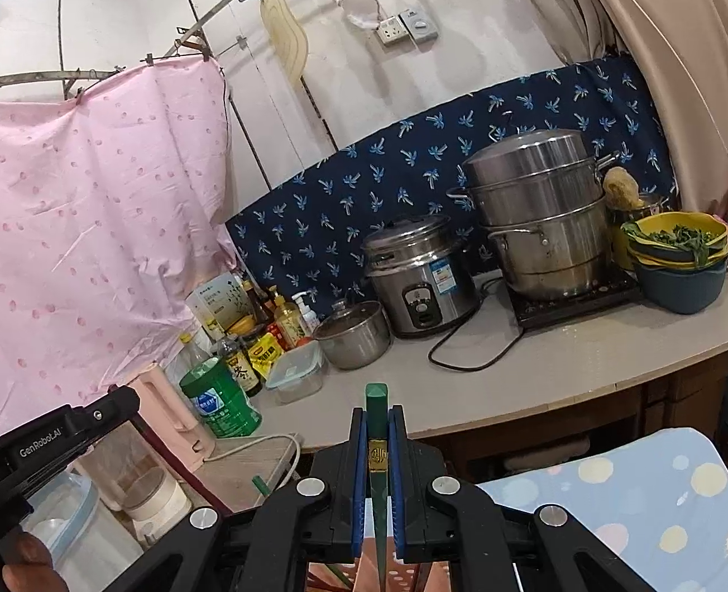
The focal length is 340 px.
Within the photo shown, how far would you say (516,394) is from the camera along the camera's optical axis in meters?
0.492

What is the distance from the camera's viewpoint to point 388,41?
0.870 metres

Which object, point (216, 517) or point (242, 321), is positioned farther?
point (242, 321)

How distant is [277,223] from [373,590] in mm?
1065

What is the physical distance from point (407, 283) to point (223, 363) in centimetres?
45.1

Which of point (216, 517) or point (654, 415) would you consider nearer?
point (216, 517)

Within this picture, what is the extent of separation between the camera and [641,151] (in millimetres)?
637

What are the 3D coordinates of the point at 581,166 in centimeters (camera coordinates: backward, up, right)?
(-51.0, 24.8, 38.8)

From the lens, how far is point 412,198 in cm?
96.7

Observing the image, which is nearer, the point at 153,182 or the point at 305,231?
the point at 153,182

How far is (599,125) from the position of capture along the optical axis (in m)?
0.711

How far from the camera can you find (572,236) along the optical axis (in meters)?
0.546

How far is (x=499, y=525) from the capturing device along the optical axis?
0.182ft

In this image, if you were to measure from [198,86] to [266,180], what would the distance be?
456 mm

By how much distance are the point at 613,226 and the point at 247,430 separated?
967mm

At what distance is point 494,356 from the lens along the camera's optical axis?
2.027 feet

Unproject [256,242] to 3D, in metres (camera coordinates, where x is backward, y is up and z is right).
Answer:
(-1.171, 0.193, -0.376)

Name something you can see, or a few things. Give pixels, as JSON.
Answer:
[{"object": "green chopstick", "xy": [378, 495]}]
